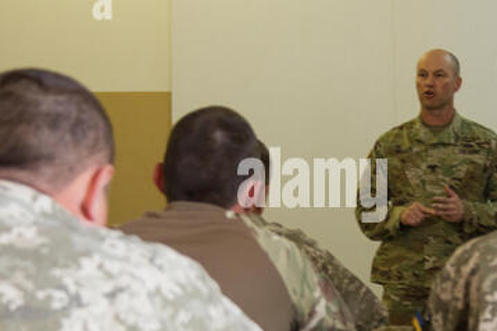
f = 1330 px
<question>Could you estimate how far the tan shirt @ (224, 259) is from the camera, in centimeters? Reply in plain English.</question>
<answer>The camera sees the tan shirt @ (224, 259) at a depth of 275.0 centimeters.</answer>
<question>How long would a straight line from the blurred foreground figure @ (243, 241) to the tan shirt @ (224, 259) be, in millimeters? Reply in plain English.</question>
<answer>From the blurred foreground figure @ (243, 241) to the tan shirt @ (224, 259) it is 67 millimeters.</answer>
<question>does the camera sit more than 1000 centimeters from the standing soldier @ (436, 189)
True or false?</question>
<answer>false</answer>
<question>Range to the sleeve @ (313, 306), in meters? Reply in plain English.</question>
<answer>The sleeve @ (313, 306) has a depth from the camera of 2.804 meters.</answer>
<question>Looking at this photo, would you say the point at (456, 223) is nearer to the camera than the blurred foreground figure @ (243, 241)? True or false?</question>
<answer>false</answer>
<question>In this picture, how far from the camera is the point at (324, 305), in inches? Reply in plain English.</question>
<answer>From the viewpoint of this photo, the point at (324, 305) is 110.8 inches away.</answer>
